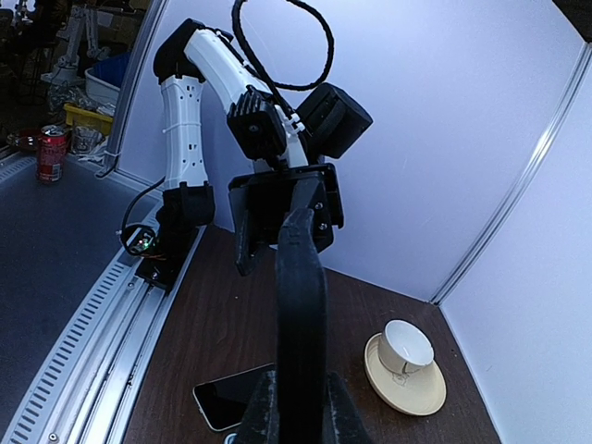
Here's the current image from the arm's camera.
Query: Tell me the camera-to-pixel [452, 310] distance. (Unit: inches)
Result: approx. 32.9 in
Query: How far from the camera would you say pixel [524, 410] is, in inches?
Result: approx. 18.5 in
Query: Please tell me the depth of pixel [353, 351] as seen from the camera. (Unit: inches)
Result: approx. 21.9 in
